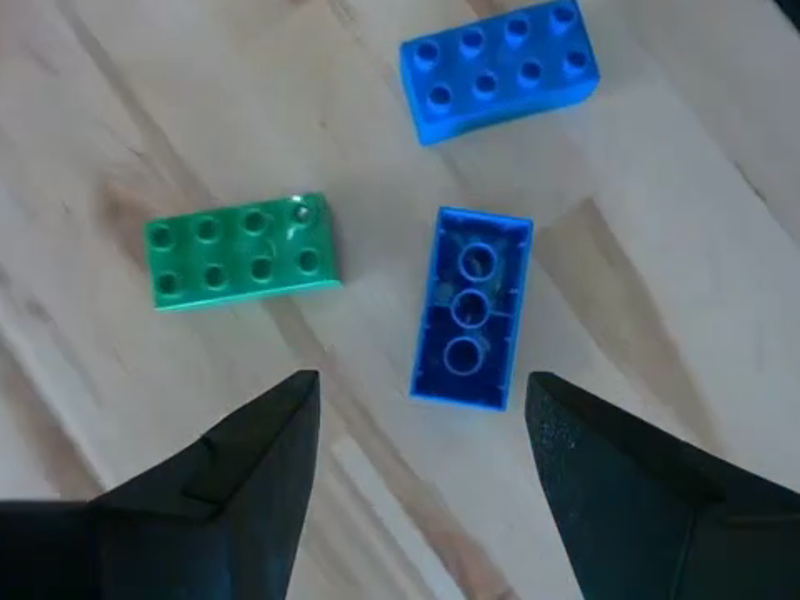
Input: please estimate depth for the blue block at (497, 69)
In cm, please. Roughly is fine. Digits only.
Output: 19
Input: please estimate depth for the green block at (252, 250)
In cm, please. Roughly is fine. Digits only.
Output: 18
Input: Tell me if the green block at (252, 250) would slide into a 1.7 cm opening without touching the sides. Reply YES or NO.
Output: NO
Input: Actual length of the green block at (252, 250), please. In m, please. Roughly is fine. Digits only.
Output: 0.06
